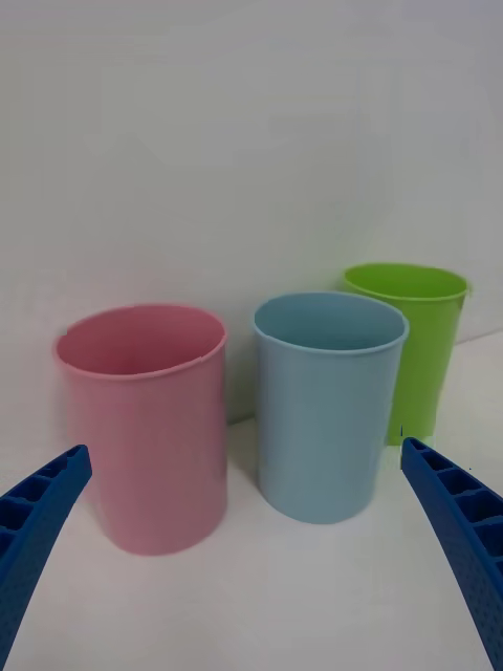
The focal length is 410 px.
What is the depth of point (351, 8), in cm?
47.5
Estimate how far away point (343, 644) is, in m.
0.348
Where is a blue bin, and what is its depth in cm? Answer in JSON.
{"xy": [328, 404], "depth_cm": 39.1}
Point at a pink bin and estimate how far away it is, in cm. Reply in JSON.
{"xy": [145, 425], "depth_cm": 35.3}
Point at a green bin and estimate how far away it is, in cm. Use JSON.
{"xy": [420, 336], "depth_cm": 50.6}
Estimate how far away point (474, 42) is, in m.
0.563
